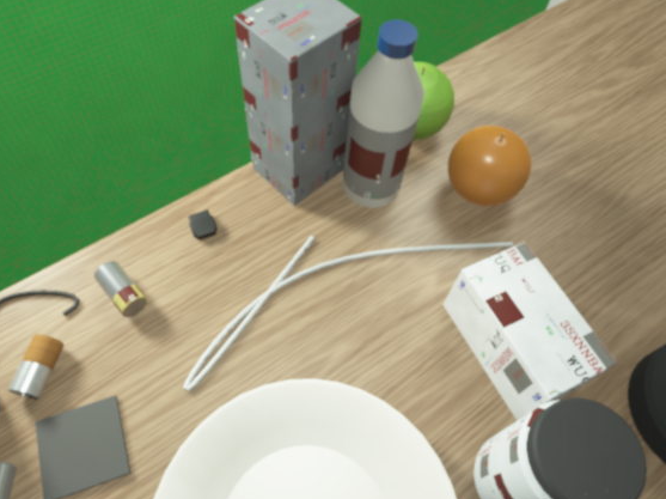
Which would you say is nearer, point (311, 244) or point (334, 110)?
point (334, 110)

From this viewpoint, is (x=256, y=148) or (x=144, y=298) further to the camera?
(x=256, y=148)

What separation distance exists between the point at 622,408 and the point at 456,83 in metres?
0.410

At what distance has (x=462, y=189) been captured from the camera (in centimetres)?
55.4

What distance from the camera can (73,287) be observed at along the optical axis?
0.517 m

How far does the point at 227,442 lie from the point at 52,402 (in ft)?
0.524

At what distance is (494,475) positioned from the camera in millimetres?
398

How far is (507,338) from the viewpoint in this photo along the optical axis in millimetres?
436

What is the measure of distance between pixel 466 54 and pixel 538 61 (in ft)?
0.301

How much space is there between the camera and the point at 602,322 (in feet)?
1.725

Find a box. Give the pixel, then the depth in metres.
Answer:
[525, 330], 0.438 metres

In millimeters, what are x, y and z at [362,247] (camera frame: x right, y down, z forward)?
(30, -3, 555)

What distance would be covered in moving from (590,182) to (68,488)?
590mm

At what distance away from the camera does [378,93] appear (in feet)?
1.491

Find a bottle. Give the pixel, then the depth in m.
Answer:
[383, 119], 0.466 m

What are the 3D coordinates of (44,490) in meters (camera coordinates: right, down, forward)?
(-0.228, 0.190, 0.424)

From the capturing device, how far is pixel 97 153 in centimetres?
89.8

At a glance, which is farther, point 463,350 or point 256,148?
point 256,148

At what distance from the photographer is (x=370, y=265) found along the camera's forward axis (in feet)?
1.788

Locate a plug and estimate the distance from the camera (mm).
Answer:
(202, 225), 546 mm
